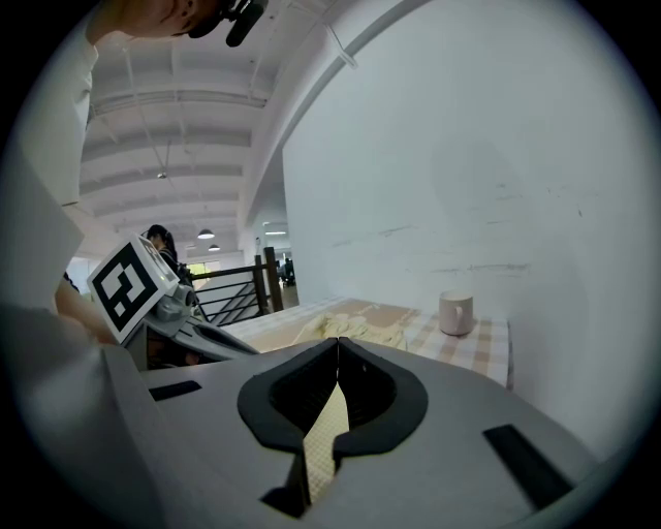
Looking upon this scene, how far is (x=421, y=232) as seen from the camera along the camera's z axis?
458 mm

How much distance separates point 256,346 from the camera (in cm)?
39.7

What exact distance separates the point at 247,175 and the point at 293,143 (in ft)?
8.781

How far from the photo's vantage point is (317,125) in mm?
814

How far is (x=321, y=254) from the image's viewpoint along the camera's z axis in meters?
0.946

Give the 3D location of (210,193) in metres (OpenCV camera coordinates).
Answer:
(-3.971, -2.166, 3.865)

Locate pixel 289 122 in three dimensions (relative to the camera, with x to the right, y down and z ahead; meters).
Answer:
(-0.393, -1.168, 1.009)

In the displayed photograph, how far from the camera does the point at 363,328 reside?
43.7 centimetres

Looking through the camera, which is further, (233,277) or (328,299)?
(233,277)

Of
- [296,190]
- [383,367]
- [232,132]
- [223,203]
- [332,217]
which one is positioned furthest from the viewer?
[223,203]

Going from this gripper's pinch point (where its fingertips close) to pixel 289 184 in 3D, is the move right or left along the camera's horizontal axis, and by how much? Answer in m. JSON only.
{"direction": "left", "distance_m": 0.400}

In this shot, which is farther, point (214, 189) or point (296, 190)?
point (214, 189)

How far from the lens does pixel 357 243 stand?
694 mm

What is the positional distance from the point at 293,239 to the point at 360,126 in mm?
945

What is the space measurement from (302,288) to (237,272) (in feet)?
4.498

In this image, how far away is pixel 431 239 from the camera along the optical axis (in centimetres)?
43.6

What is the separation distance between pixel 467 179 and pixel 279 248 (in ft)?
16.414

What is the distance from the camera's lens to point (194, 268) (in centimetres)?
427.1

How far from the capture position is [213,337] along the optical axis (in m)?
0.145

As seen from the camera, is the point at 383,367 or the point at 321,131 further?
the point at 321,131

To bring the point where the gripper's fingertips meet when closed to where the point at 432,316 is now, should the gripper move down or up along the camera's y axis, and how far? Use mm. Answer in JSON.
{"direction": "down", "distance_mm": 111}

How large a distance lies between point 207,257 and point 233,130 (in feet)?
13.526

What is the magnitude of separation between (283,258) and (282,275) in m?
0.535

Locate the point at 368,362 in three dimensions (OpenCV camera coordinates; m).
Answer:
(0.017, 0.056, 0.078)

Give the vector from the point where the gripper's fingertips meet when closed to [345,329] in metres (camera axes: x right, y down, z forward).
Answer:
(0.032, 0.145, 0.338)

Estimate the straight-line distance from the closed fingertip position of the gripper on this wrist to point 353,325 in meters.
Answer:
0.386

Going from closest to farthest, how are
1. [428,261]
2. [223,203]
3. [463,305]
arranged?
1. [463,305]
2. [428,261]
3. [223,203]
